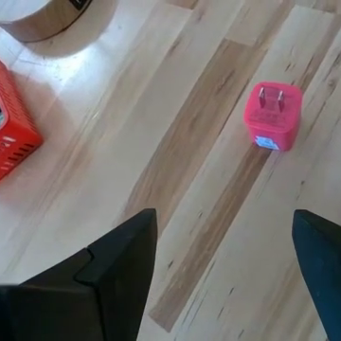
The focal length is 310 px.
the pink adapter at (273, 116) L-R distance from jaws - 1.6 in to the right
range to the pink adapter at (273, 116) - 7.8 in
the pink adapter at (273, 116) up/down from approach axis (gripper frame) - 0.8 in up
